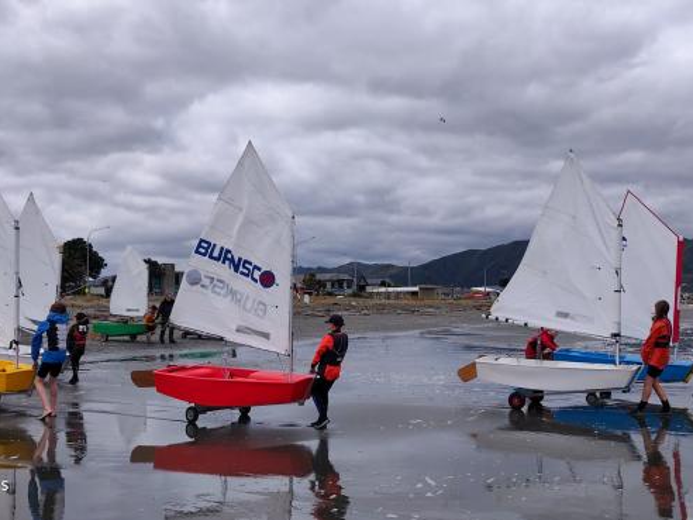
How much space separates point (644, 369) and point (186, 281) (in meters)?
9.90

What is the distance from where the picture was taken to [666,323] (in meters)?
14.0

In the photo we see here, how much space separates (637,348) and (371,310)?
146 ft

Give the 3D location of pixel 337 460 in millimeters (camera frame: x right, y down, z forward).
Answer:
(-119, 2638, 10480)

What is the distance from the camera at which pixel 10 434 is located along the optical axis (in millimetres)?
11738

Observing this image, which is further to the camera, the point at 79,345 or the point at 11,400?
the point at 79,345

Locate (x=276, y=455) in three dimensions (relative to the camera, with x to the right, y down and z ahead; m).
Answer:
(-0.93, 2.61, 10.60)

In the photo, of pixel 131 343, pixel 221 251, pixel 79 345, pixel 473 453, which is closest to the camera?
pixel 473 453

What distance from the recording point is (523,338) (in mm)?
42057

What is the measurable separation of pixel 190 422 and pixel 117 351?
16329 mm

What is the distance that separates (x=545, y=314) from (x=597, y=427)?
3140mm

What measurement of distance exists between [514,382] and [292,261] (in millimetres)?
4848

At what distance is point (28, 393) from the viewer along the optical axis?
1412cm

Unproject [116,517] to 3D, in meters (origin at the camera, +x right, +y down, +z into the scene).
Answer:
(-2.23, 2.50, 7.74)

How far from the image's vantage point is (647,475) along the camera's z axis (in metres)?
9.71

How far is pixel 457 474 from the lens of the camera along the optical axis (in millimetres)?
9797

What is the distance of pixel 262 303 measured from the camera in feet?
43.7

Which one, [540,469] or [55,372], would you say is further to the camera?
[55,372]

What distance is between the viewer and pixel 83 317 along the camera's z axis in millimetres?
18125

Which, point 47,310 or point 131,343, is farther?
point 131,343

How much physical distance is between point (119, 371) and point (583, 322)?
12.4m

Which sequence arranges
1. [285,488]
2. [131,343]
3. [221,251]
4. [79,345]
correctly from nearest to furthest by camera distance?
[285,488] → [221,251] → [79,345] → [131,343]

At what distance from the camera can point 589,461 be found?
412 inches
